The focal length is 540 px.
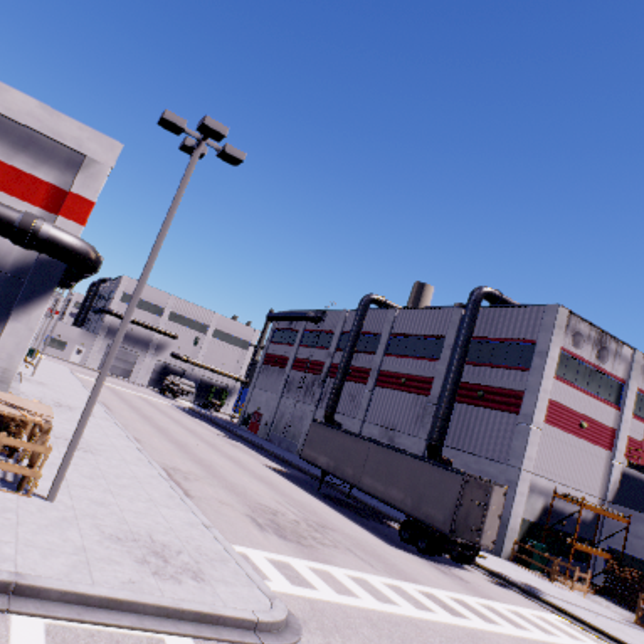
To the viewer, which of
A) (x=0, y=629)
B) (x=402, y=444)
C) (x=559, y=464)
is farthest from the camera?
(x=402, y=444)

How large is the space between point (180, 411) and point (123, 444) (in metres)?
37.5

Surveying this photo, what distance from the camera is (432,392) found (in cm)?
3967

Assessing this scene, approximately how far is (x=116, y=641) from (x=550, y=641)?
48.6 ft

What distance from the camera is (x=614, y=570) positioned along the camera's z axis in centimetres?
3226

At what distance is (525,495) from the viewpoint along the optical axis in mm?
31707

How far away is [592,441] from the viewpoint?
35.0 meters

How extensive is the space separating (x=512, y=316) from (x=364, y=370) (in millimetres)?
15647

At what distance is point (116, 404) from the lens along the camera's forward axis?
4287 centimetres

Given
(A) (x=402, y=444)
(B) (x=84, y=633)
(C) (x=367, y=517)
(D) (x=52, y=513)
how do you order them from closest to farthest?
(B) (x=84, y=633)
(D) (x=52, y=513)
(C) (x=367, y=517)
(A) (x=402, y=444)

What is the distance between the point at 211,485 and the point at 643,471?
97.0ft

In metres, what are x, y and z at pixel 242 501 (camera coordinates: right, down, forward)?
(-3.23, 7.19, 22.16)

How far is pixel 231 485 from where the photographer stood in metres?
25.0

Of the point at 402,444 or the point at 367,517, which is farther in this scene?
the point at 402,444

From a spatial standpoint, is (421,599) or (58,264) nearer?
(421,599)

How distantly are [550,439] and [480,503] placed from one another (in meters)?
11.1

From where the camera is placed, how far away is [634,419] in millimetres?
37145

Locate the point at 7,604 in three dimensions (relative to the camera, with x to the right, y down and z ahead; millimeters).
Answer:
(-4628, 4119, 8042)

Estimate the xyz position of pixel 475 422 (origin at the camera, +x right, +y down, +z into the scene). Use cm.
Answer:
(981, 641, 3573)

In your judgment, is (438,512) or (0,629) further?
(438,512)

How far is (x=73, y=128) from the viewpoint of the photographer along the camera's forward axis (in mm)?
18699

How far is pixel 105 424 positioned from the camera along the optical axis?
2777 centimetres

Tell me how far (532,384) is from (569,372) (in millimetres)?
3123
